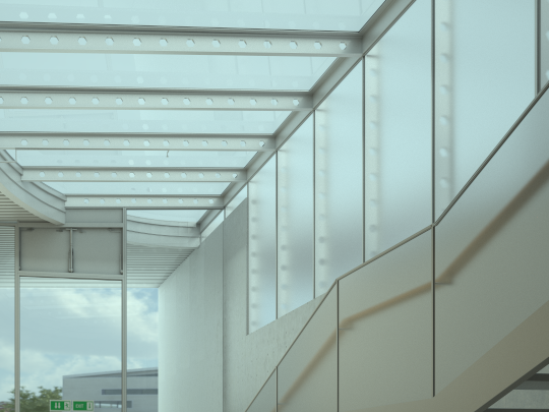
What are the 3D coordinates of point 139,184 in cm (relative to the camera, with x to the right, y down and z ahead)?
(-244, -38, 1625)

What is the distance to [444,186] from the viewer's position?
872 cm

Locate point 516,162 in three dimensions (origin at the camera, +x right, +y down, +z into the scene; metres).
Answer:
(1.16, -0.18, 4.55)

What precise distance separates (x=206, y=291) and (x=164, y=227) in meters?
1.45

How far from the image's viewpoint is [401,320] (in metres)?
5.57

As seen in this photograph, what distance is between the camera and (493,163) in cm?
476

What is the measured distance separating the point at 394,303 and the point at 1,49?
601cm

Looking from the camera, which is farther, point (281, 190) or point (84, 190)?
point (84, 190)

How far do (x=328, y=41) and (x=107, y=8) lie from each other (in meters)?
2.65

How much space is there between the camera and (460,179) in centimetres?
845

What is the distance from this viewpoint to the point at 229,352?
52.8 feet

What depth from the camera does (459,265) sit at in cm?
495

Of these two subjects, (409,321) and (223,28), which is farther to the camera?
(223,28)

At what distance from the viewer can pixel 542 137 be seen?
14.4 feet

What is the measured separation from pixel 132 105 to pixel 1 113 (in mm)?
1901

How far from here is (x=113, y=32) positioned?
1024 centimetres

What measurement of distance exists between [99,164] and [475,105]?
801 cm

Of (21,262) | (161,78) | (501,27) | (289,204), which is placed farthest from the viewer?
(21,262)

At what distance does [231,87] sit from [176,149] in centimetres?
187

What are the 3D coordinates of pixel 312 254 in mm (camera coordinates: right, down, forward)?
(521, 663, 12166)

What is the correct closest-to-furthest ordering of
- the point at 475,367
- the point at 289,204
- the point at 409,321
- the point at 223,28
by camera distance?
the point at 475,367 → the point at 409,321 → the point at 223,28 → the point at 289,204

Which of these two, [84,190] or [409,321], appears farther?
[84,190]

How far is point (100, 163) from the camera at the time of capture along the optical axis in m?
14.8
